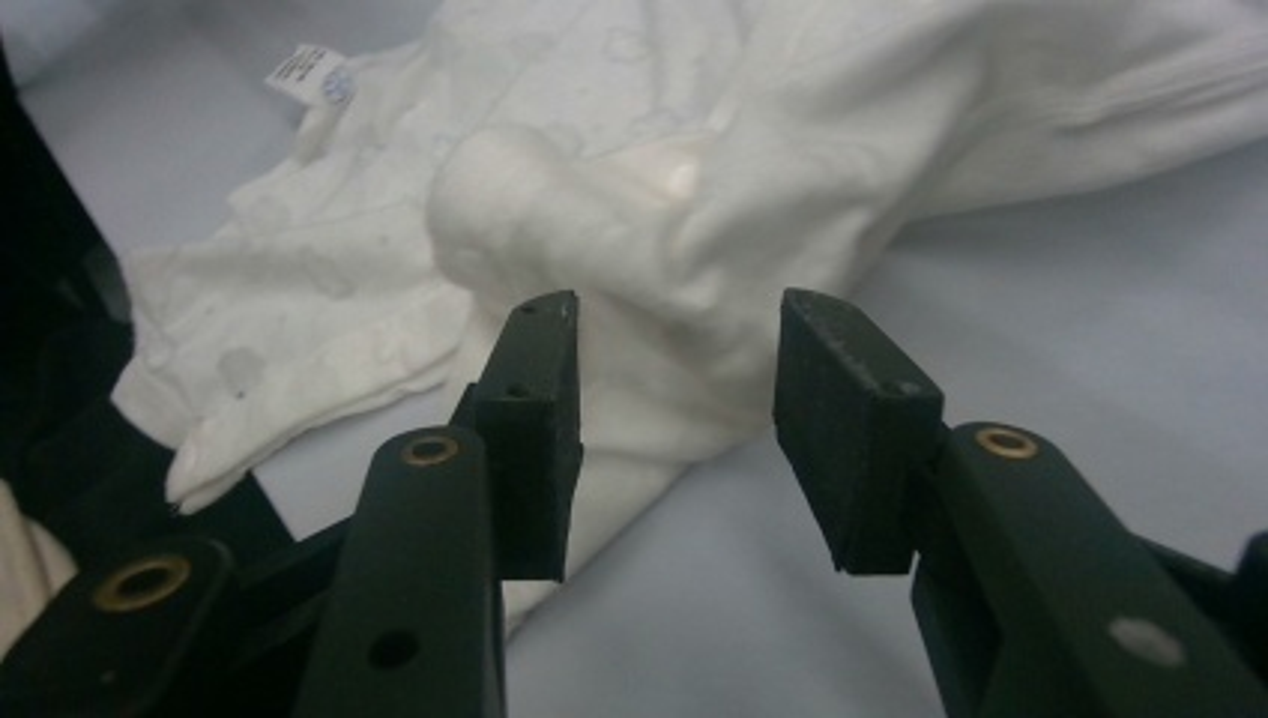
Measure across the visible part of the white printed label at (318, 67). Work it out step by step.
Actual size ~ 2.0 cm
Opposite edges: (302, 101), (328, 50)
Size in the image = sqrt((328 - 302)**2 + (101 - 50)**2) = 57 px
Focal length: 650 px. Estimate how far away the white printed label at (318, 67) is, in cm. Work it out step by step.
Distance = focal length * actual size / size in the image = 650 * 2.0 / 57 = 22.8 cm
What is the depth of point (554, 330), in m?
0.094
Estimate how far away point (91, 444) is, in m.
0.256
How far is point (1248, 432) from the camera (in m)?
0.118
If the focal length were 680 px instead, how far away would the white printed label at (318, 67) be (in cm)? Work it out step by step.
Distance = focal length * actual size / size in the image = 680 * 2.0 / 57 = 23.9 cm
